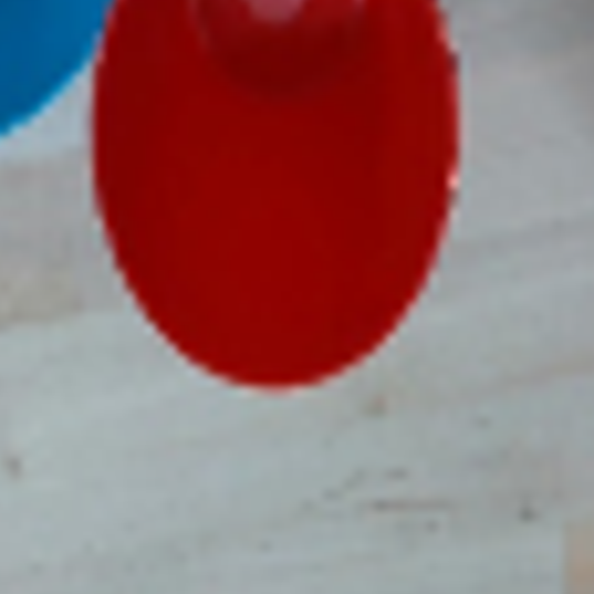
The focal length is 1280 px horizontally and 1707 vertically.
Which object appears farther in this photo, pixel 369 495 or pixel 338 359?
pixel 369 495

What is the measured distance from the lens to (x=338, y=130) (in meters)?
0.320

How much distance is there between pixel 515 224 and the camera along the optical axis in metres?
0.352

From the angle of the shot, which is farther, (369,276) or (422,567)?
(422,567)

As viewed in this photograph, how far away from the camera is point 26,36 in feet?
1.031

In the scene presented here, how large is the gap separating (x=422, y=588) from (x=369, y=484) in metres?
0.033

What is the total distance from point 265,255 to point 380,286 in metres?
0.031

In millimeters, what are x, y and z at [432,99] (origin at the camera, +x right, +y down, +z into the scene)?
(29, -32, 278)

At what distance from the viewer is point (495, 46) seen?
1.104 feet

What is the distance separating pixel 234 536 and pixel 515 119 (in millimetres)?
124

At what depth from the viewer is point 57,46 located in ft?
1.010

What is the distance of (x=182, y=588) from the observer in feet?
1.278

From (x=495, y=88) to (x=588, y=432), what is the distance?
84mm

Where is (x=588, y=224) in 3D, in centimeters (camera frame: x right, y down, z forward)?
(7.9, -1.5, 35.2)

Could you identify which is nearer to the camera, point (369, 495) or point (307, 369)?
point (307, 369)

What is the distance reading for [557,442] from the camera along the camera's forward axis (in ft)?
1.228

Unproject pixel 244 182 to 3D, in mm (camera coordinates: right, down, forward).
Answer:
(-13, -21, 311)

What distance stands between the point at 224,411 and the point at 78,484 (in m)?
0.047

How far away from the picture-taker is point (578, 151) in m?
0.346

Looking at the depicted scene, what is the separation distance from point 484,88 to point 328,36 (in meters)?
0.042

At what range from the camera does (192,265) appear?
28.6cm
